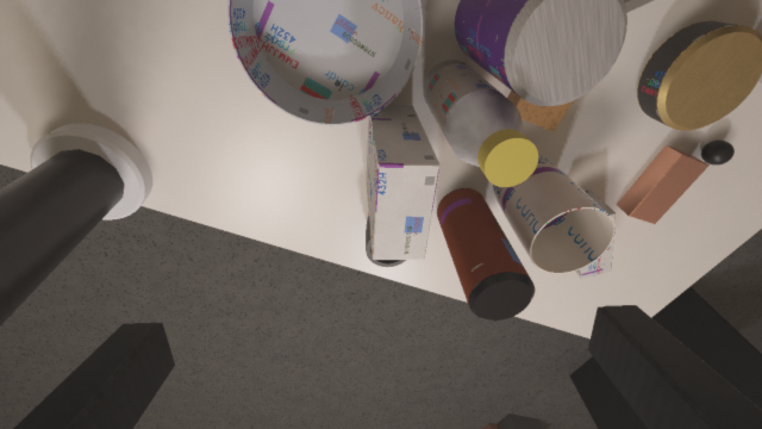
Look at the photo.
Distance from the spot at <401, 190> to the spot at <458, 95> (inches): 2.9
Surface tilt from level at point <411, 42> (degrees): 79
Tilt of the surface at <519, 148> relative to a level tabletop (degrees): 0
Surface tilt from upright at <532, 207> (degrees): 0
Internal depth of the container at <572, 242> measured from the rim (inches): 3.9
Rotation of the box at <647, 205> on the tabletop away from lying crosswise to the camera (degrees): 70
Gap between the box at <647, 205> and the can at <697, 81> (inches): 1.2
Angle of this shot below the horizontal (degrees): 55
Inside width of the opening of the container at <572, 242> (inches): 2.6
